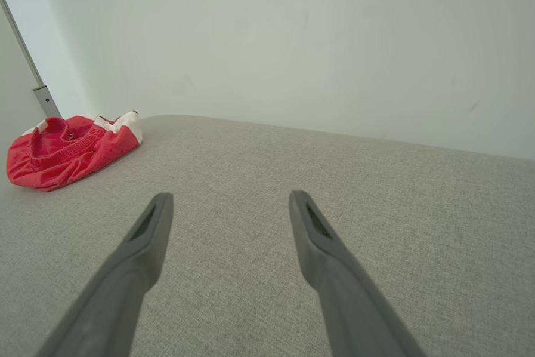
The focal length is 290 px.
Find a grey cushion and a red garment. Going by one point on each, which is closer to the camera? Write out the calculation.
Grey cushion: at (481, 234), depth ~ 19.8 cm
Red garment: at (67, 148), depth ~ 39.3 cm
Depths: 19.8 < 39.3
Answer: grey cushion
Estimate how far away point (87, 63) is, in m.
0.955
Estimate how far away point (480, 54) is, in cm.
38.2
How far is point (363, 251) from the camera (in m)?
0.202
